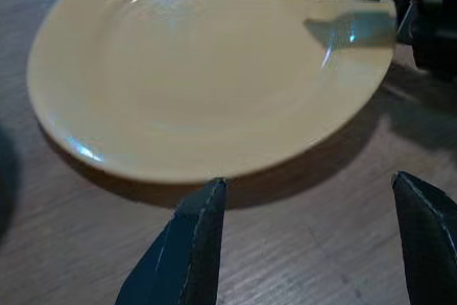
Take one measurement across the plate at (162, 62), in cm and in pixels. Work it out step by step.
True span ≈ 21.5 cm
Edge pixels: (31, 95), (392, 5)
Apparent span = √((392 - 31)² + (95 - 5)²) = 372 px
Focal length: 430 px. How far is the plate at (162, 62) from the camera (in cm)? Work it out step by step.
Depth = focal length × true span / apparent span = 430 × 21.5 / 372 = 24.9 cm
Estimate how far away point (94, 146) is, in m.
0.215
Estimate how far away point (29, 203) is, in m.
0.208
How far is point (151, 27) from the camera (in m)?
0.287
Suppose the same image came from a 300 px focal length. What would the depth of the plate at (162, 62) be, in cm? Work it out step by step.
Depth = focal length × true span / apparent span = 300 × 21.5 / 372 = 17.3 cm
